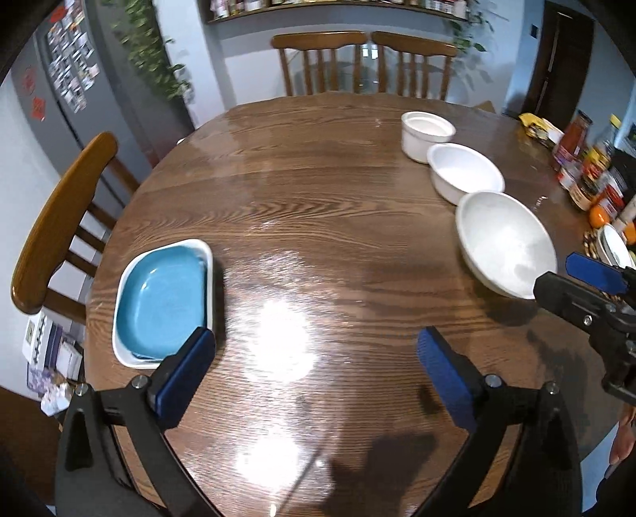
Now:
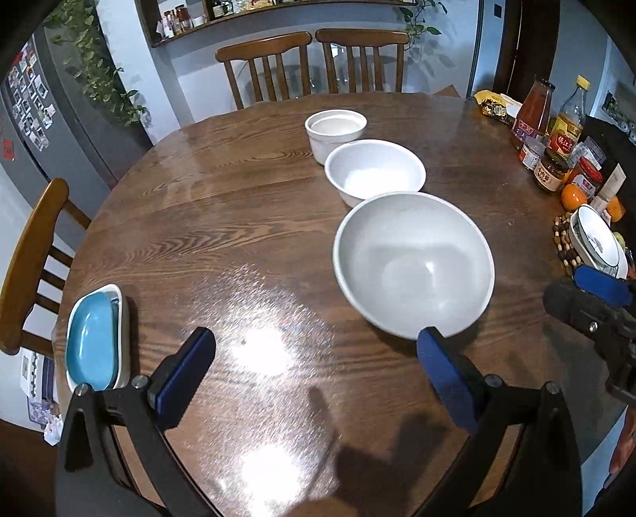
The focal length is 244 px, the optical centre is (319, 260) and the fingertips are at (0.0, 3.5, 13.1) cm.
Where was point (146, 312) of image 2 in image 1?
[234, 273]
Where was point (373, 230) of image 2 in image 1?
[469, 220]
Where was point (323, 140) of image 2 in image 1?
[420, 137]
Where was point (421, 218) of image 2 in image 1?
[503, 215]
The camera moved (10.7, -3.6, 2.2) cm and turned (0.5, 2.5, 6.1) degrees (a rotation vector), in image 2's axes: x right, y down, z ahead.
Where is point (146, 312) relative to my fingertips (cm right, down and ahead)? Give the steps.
Same point in image 1: (234, 273)
Lens distortion: too large to triangulate
Estimated depth ≈ 23.6 cm
Right of the camera ≈ -20.9 cm
Down from the camera ≈ 6.3 cm
From the fingertips = (right, down, depth) - fingertips = (-20.9, 6.3, 23.6) - (0.0, 3.5, 13.1) = (-20.9, 2.8, 10.5) cm
Would the fingertips close on that exact spot? no
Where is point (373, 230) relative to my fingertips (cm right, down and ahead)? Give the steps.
Same point in image 1: (469, 220)
Lens distortion: too large to triangulate
Estimated depth ≈ 22.5 cm
Right of the camera = (x - centre x) × depth / focal length = (373 - 319) × 22.5 / 244 = 5.0 cm
Down from the camera = (y - centre y) × depth / focal length = (230 - 260) × 22.5 / 244 = -2.8 cm
From the fingertips = (right, down, depth) - fingertips = (5.0, -2.8, 22.5) - (0.0, 3.5, 13.1) = (5.0, -6.3, 9.4) cm
Would the fingertips close on that exact spot? no
